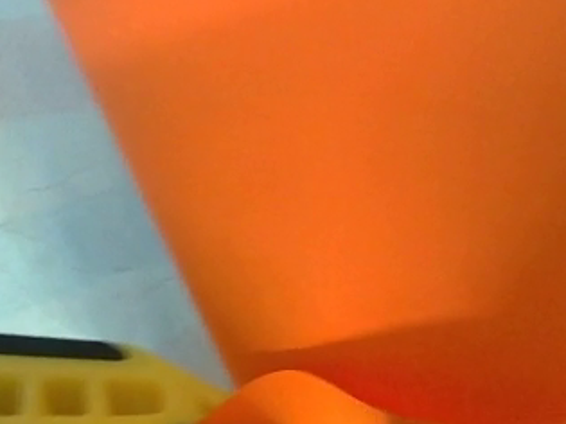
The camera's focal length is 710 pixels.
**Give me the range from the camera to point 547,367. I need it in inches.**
3.3 inches.

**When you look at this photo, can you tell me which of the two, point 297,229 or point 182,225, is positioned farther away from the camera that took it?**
Point 182,225.

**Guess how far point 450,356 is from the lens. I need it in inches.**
3.9 inches.

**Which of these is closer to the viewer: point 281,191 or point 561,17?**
Point 561,17.

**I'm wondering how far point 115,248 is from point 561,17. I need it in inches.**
5.0 inches.

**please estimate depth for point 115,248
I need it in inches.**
6.9 inches.

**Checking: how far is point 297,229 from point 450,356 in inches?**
1.3 inches.

